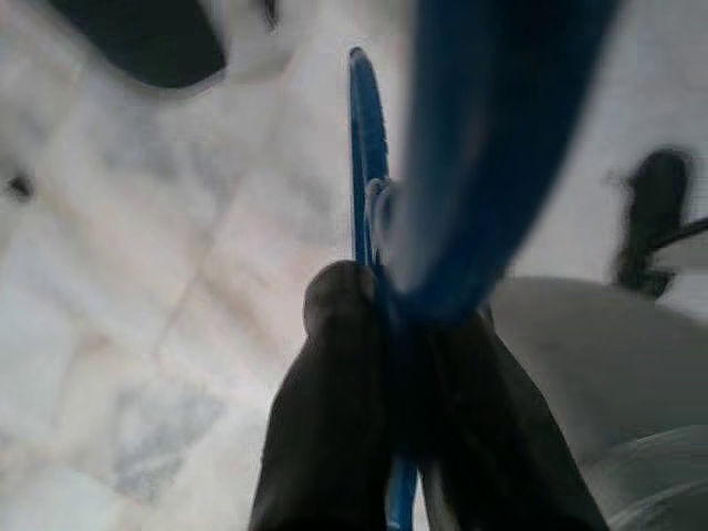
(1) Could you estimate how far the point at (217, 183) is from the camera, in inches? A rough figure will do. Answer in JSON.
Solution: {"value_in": 24}
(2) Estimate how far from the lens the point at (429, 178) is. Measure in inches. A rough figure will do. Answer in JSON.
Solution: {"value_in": 3}
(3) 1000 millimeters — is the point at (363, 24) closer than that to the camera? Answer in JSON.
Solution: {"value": true}
